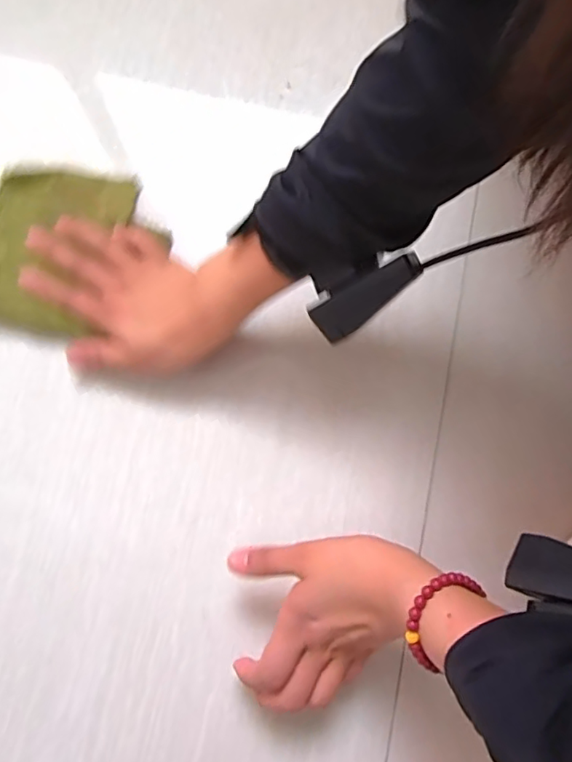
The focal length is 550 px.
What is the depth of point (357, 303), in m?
0.326
